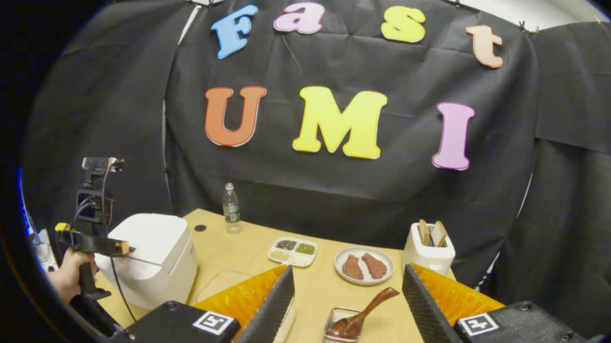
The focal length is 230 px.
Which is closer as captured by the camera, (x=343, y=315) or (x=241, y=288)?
(x=241, y=288)

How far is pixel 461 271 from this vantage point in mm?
786

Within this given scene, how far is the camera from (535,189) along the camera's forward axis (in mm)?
545

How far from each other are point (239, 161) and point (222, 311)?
0.940 m

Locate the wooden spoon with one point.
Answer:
(356, 321)

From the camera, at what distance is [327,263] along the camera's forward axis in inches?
27.25

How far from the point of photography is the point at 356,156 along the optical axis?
86.5 cm

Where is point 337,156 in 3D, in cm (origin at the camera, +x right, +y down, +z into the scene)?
(12.8, -6.8, 88.0)

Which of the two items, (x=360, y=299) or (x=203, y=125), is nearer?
(x=360, y=299)

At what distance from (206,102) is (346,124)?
678 mm

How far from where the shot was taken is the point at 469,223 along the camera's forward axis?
0.744 m

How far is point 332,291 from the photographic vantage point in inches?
21.75

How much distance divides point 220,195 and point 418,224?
87.5cm

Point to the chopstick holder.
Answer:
(338, 342)

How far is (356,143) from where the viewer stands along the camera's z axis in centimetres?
85.7

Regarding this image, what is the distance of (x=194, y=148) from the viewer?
3.286 ft

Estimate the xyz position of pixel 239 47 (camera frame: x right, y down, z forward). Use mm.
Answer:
(-353, -675, 876)

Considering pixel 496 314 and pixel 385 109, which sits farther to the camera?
pixel 385 109

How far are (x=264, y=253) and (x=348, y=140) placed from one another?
0.588m
